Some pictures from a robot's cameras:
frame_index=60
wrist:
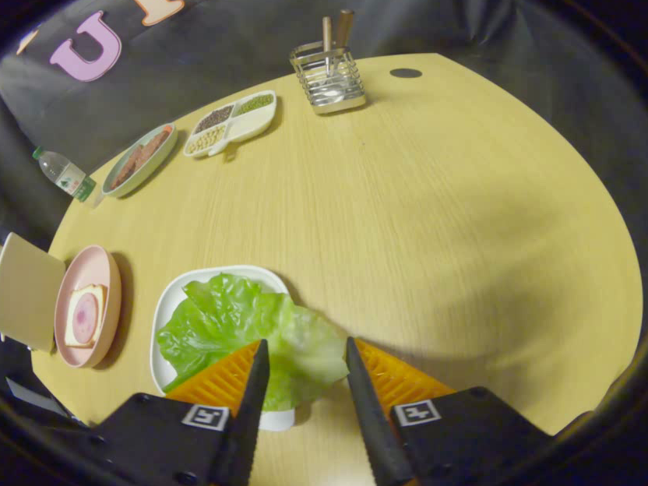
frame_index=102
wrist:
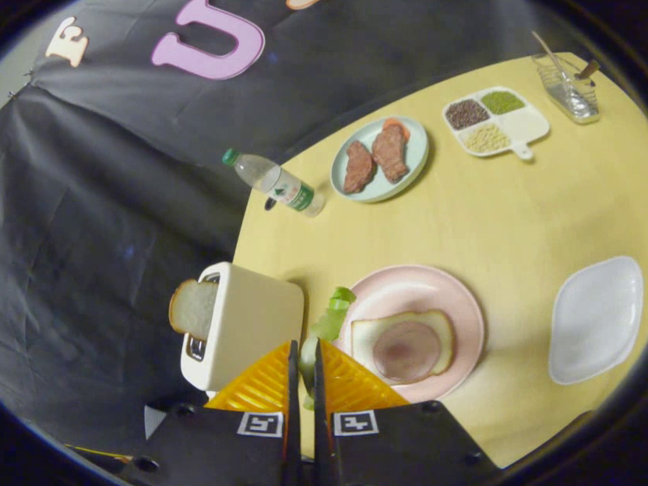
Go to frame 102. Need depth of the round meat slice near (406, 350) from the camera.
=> The camera is 259mm from the round meat slice near (406, 350).
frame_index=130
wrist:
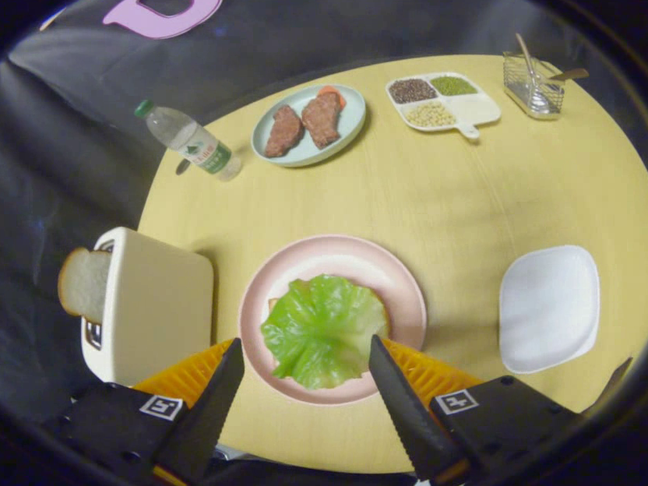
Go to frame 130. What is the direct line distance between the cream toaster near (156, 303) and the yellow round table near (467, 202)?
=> Estimated: 398mm.
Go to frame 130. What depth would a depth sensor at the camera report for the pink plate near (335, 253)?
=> Roughly 295mm.
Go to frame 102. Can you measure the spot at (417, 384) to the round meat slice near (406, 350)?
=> Close to 53mm.
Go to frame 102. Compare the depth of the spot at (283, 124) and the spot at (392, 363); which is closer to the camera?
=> The spot at (392, 363) sits closer.
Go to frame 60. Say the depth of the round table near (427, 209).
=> That's 199mm.
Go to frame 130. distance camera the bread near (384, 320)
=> Roughly 235mm.
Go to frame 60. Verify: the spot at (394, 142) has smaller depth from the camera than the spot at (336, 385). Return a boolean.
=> false
